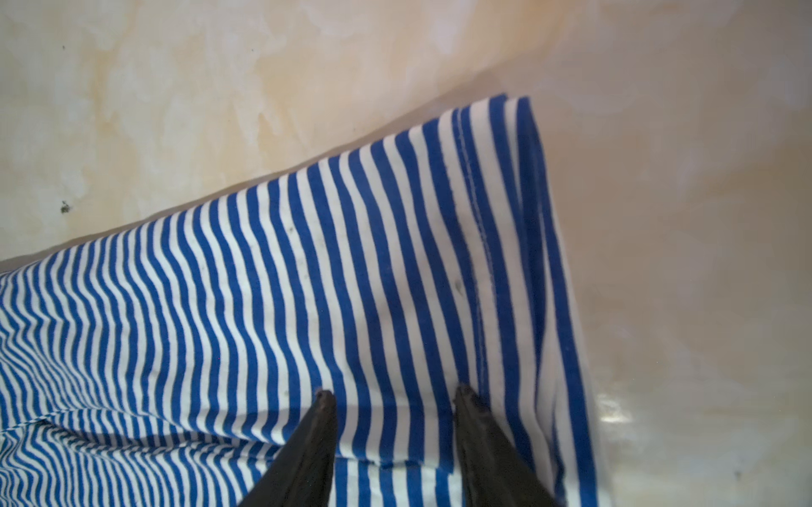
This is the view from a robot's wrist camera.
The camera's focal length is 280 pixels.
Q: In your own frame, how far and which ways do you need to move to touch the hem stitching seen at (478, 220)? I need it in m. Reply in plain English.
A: Should be 0.027 m to the right, 0.053 m up and 0.020 m forward.
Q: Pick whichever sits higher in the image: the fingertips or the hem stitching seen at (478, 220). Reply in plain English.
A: In the image, the hem stitching seen at (478, 220) appears higher than the fingertips.
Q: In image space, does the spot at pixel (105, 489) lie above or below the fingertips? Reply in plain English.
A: In the image, the spot at pixel (105, 489) is below the fingertips.
